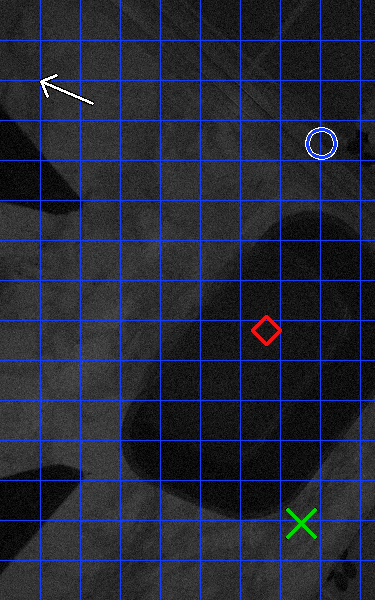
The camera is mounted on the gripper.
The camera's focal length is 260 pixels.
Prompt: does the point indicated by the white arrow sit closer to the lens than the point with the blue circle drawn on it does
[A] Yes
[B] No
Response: [A]

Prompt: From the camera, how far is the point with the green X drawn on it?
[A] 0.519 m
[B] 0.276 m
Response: [B]

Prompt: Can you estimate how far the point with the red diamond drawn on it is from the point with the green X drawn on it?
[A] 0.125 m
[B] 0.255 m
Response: [B]

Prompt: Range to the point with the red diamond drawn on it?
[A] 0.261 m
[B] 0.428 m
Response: [A]

